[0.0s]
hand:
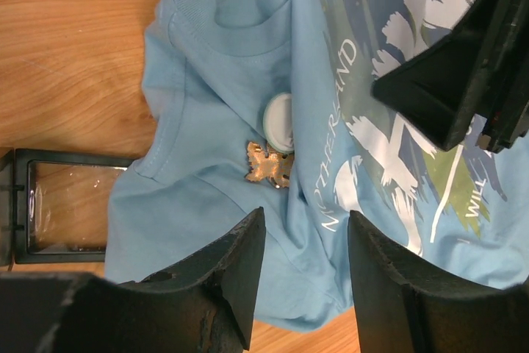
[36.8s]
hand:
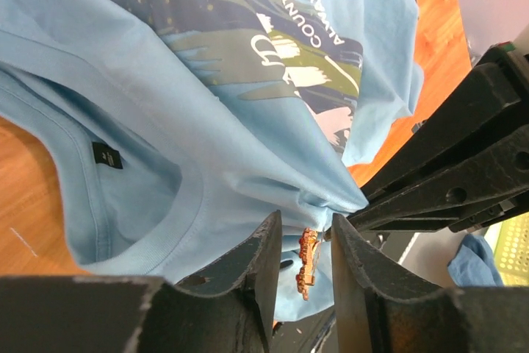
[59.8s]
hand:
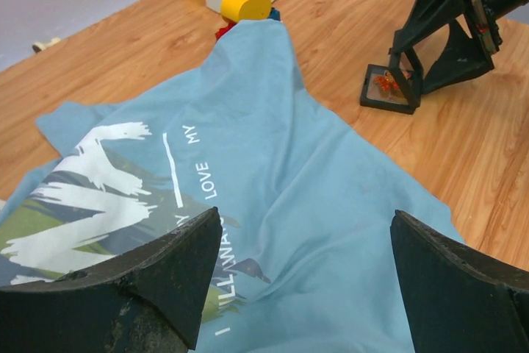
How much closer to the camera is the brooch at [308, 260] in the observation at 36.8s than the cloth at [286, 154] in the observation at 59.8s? 0.172 meters.
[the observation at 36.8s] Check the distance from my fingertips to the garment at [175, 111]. 0.086 meters.
